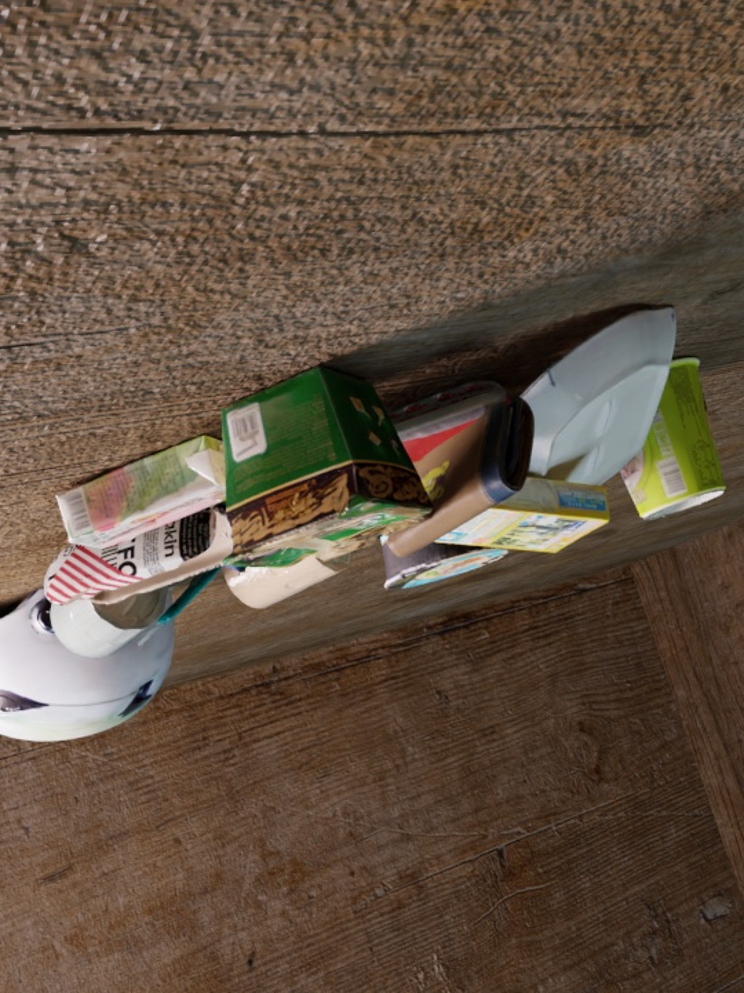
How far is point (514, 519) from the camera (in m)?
0.974
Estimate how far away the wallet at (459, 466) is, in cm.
88.0
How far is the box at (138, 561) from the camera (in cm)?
107.7
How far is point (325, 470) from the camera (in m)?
0.776
